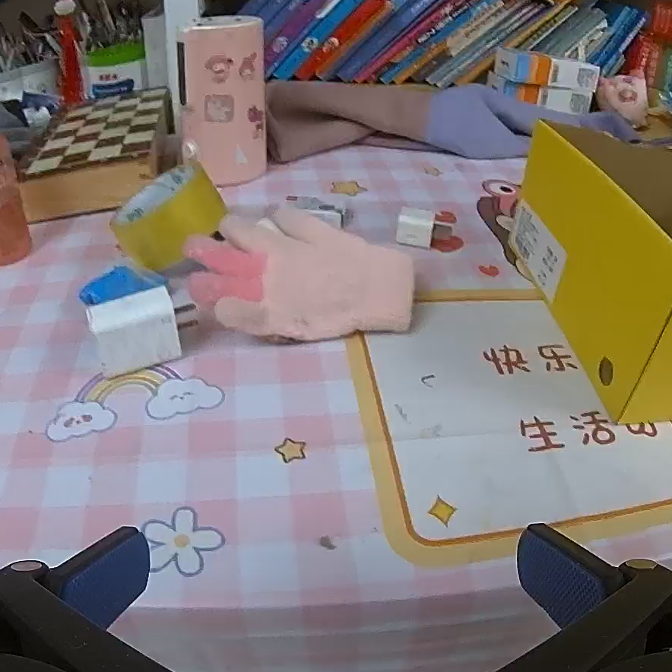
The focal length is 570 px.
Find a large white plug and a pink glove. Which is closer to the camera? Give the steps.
Large white plug: pixel (136, 324), depth ~ 30.8 cm
Pink glove: pixel (311, 283), depth ~ 35.1 cm
Comparison: 30.8 < 35.1
Answer: large white plug
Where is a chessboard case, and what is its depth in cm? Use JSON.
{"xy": [99, 149], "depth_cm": 47.9}
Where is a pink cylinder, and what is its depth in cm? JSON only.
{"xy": [224, 99], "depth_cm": 45.7}
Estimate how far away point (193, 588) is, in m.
0.237
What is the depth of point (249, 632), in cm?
23.7
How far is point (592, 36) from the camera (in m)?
0.644
